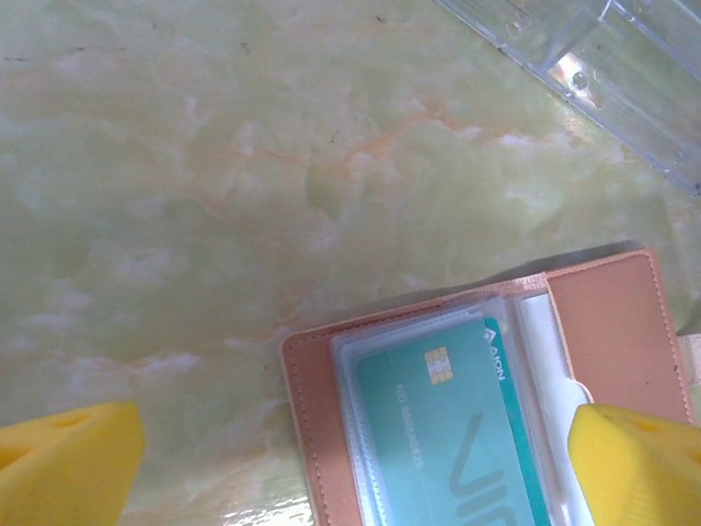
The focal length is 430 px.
How much is the distance from the point at <47, 150> to the seated card at pixel <437, 439>?
(A) 149 mm
(B) 232 mm
(A) 149 mm
Work out how far the point at <41, 407> is from the point at <213, 363>.
(A) 47 mm
(B) 11 mm
(C) 23 mm
(D) 96 mm
(A) 47 mm
Which is more close to camera, the point at <423, 119> or the seated card at pixel <437, 439>?
(A) the point at <423, 119>
(B) the seated card at pixel <437, 439>
(B) the seated card at pixel <437, 439>
